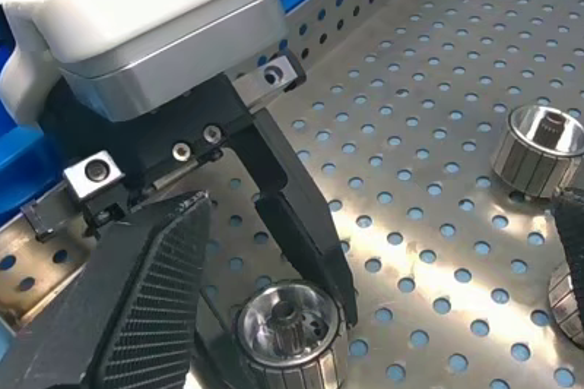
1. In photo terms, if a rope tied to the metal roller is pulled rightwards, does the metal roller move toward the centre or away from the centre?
away from the centre
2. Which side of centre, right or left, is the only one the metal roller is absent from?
left
